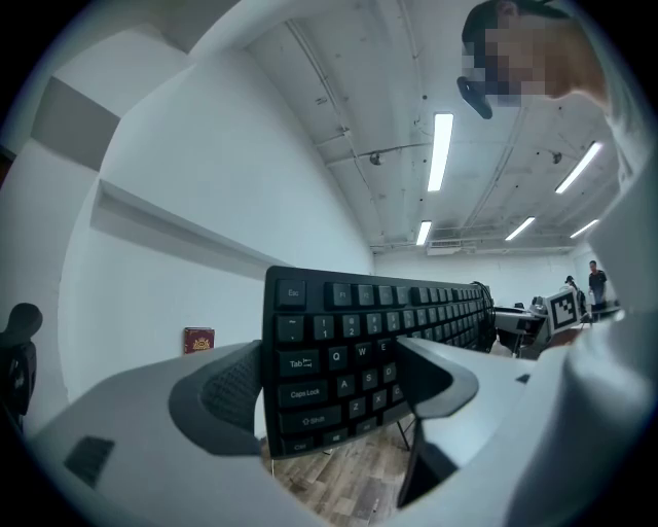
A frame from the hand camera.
Estimate how far from the lens the spot at pixel (222, 150) is.

The camera is 67 cm from the spot at pixel (222, 150).

Estimate how far from the lens the spot at pixel (448, 187) is.

The camera is 222 cm from the spot at pixel (448, 187).

Estimate how far from the lens the spot at pixel (273, 390) is.

The camera is 8 cm from the spot at pixel (273, 390).

Estimate how far from the lens the spot at pixel (313, 125) is.

The camera is 144 cm from the spot at pixel (313, 125).

Estimate how far from the lens the spot at pixel (294, 377) is.

The camera is 9 cm from the spot at pixel (294, 377).

Estimate how far from the lens the spot at pixel (375, 260) is.

The camera is 443 cm from the spot at pixel (375, 260).

